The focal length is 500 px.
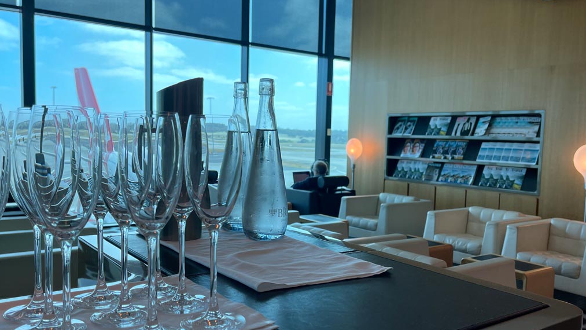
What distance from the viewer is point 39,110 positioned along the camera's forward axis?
1.93ft

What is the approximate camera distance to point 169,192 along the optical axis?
2.14 ft

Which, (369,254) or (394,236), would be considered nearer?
(369,254)

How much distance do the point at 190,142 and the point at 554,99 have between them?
5.95m

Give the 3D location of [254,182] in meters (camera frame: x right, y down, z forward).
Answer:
(-0.09, 0.04, 1.11)

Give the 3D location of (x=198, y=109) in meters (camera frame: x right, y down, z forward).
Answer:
(-0.22, -0.13, 1.16)

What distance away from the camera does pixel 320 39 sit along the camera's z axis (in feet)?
30.7

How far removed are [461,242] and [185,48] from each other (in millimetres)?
5063

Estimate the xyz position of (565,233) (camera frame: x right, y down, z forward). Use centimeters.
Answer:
(253, 64, 458)

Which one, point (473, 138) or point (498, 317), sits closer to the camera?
point (498, 317)

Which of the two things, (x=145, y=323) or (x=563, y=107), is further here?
(x=563, y=107)

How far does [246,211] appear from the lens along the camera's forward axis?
1.17m

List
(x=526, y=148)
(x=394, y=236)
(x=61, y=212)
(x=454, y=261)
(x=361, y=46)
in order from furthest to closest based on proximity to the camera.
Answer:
1. (x=361, y=46)
2. (x=526, y=148)
3. (x=454, y=261)
4. (x=394, y=236)
5. (x=61, y=212)

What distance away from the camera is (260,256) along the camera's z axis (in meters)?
1.06

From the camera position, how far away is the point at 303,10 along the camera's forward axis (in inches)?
361

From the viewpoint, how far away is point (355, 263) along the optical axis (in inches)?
41.5

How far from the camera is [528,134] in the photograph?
5999 mm

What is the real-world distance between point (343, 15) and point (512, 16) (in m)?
4.12

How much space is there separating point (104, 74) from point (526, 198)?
5.85m

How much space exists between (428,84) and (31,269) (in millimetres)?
6173

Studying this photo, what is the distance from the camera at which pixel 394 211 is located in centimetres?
594

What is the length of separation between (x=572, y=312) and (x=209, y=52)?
7717mm

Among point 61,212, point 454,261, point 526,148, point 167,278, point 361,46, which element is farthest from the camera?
point 361,46
